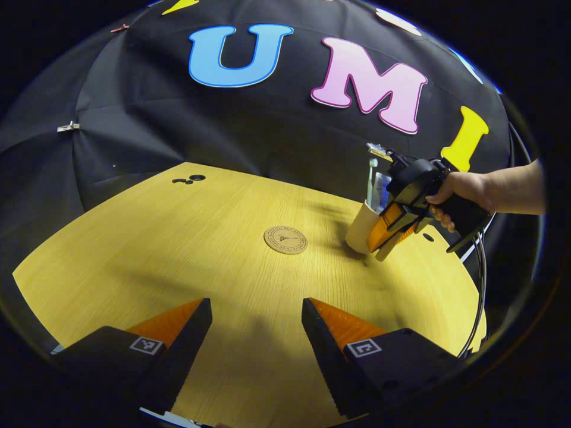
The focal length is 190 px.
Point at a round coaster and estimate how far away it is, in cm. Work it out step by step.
Pixel: (285, 239)
Opposite edges: (264, 232), (306, 247)
Size in pixels = sqrt((306 - 264)^2 + (247 - 232)^2) = 45 px
True size: about 9.2 cm
Distance = focal length * true size / size in pixels = 190 * 9.2 / 45 = 38.8 cm
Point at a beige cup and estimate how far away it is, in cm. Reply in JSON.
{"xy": [364, 222], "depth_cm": 32.9}
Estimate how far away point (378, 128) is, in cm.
43.9
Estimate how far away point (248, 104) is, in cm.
48.5
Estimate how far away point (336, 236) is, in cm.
41.9
